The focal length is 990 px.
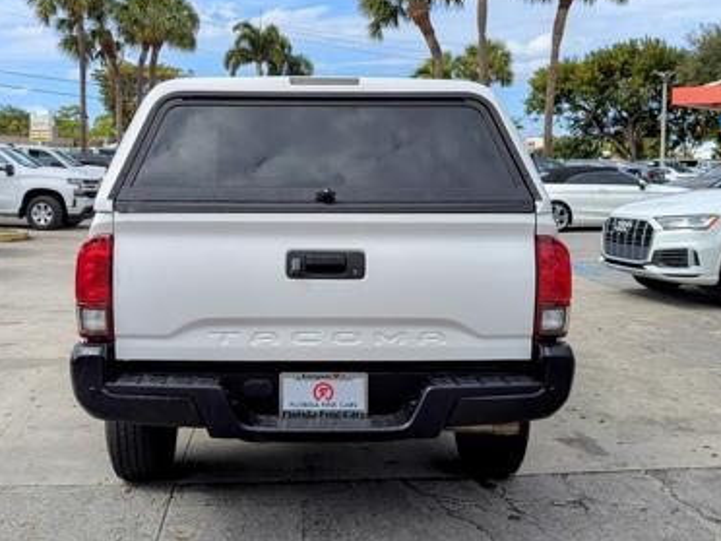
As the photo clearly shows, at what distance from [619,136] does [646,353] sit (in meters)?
59.7

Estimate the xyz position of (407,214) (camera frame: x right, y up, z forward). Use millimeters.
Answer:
(183, 217, 3805)

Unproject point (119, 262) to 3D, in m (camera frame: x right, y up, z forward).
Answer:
(-0.92, 0.03, 3.74)

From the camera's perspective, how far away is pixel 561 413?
6.11 metres

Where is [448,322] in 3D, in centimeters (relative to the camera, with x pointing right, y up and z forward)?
(34, -20, 384)

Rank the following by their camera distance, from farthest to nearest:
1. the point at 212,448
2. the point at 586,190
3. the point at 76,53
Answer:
the point at 76,53
the point at 586,190
the point at 212,448

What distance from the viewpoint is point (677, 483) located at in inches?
193

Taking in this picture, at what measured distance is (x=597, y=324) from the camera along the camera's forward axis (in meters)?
9.10

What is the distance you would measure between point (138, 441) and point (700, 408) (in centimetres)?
360

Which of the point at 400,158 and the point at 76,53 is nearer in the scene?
the point at 400,158

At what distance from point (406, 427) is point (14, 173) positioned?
17.1 metres

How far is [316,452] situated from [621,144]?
6296 cm

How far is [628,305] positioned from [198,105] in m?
7.14

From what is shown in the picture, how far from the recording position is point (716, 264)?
382 inches

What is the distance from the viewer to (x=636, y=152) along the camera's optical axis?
63.4 m

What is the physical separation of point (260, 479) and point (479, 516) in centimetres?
113

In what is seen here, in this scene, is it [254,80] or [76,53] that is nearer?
[254,80]

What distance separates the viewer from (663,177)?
94.2 feet

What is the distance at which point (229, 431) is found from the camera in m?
3.79

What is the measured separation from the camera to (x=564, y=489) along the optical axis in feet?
15.7

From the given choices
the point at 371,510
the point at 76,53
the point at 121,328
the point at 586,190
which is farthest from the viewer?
the point at 76,53

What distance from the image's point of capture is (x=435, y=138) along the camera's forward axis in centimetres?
409

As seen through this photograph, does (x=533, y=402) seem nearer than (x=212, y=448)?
Yes
